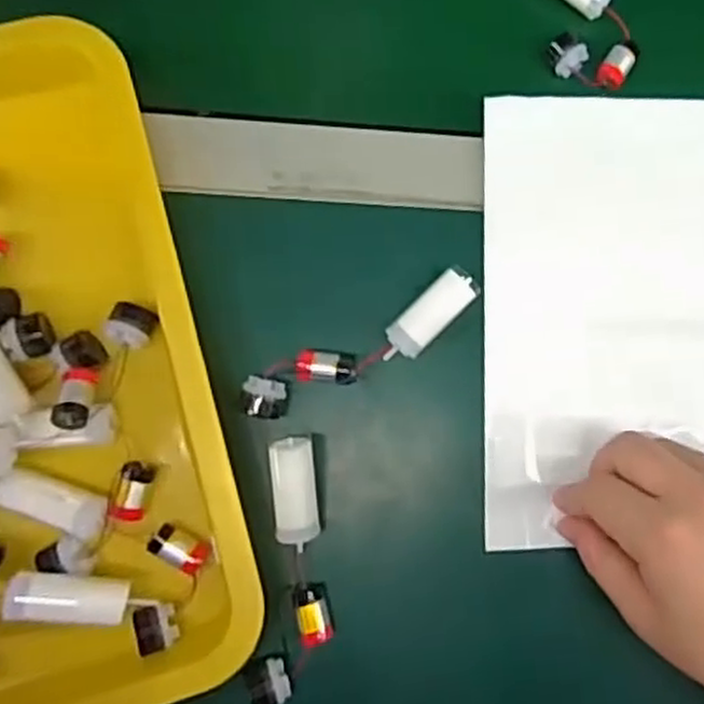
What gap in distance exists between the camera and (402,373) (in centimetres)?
41.7

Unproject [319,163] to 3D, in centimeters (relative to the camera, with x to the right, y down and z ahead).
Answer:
(-1.1, -10.4, 43.2)

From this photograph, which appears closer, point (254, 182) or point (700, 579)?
point (700, 579)

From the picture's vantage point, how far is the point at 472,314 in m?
0.407

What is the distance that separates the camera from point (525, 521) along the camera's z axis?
0.399 metres

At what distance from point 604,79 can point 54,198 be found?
29.5 cm

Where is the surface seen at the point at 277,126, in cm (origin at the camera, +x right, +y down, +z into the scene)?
(-3.3, -12.3, 43.4)

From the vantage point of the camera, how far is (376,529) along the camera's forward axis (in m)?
0.427

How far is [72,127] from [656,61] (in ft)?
1.214

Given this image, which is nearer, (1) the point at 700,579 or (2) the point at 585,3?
(1) the point at 700,579

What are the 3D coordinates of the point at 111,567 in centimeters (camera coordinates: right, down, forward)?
(-10.5, 10.2, 42.6)

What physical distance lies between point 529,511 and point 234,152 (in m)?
0.247

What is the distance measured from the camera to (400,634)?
1.385 feet

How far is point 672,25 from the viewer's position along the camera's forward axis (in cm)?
49.4

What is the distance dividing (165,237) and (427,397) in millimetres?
151

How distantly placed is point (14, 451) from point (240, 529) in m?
0.106

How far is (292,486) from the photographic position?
40.0 cm

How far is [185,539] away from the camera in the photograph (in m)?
0.419

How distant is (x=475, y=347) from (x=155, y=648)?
0.206m

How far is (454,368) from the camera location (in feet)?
1.351
